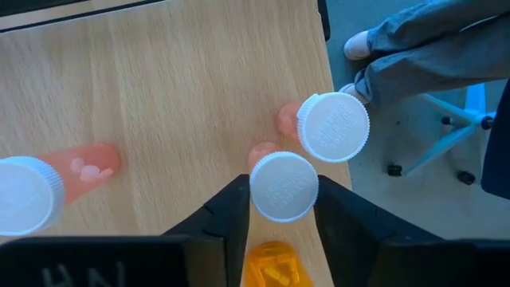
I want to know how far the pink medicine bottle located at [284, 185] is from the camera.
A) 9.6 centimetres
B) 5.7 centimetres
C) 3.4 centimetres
A)
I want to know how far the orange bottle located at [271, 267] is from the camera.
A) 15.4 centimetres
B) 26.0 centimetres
A)
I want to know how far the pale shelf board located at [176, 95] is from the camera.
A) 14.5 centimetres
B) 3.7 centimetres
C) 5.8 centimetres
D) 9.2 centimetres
A)
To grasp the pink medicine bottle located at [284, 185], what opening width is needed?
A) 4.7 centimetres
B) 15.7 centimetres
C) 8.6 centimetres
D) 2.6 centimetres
D)
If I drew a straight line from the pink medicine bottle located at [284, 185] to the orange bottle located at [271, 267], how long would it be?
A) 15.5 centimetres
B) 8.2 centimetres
B)
